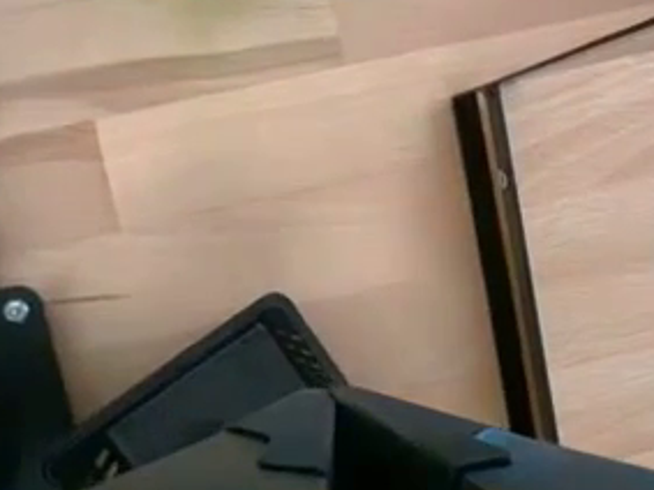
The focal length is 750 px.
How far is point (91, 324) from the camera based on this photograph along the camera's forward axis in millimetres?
310

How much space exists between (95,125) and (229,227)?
6.9 cm

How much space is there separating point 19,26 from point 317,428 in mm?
271

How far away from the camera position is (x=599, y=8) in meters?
0.33

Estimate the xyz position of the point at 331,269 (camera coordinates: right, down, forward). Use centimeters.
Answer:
(0.1, 1.1, 32.0)

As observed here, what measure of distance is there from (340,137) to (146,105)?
81 mm

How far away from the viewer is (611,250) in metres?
0.30

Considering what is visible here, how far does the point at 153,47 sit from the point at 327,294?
0.12m

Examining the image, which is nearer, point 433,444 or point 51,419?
point 433,444

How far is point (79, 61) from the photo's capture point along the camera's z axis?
0.30 meters

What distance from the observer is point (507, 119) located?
11.34 inches

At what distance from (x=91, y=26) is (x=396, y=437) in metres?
0.27

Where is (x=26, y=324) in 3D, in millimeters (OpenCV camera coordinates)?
(-118, 31, 281)

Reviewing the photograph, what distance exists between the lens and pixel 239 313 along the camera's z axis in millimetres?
315

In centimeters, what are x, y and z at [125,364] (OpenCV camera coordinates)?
(-8.7, 5.1, 31.3)

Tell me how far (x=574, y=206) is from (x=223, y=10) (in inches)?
6.20

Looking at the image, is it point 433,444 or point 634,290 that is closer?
point 433,444

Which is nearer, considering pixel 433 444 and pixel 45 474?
pixel 433 444

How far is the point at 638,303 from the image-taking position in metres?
0.30

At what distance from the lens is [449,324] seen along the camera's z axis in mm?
327

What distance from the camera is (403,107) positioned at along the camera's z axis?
31.9cm
